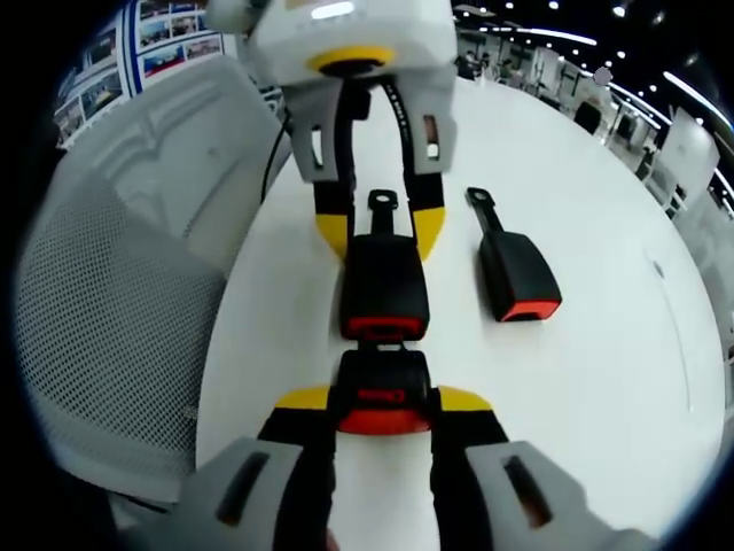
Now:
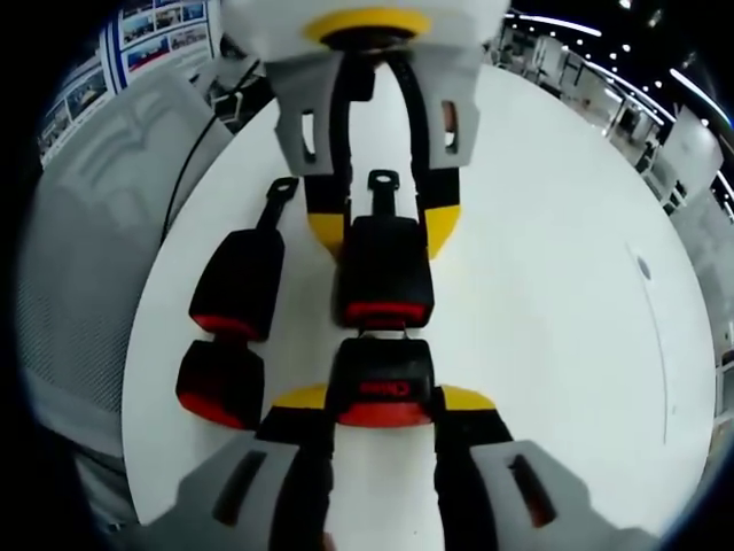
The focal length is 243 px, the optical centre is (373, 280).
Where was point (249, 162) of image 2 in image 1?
hidden
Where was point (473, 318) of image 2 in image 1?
[567, 310]
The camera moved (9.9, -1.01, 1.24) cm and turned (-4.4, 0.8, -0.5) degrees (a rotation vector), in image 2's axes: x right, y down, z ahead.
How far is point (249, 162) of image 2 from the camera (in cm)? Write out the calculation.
Match in image 1: hidden, so can't triangulate
Depth by eye ≈ 23.9 cm
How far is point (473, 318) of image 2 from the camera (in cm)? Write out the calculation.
Match in image 1: (567, 310)
Lens distortion: too large to triangulate
Depth by eye ≈ 15.0 cm
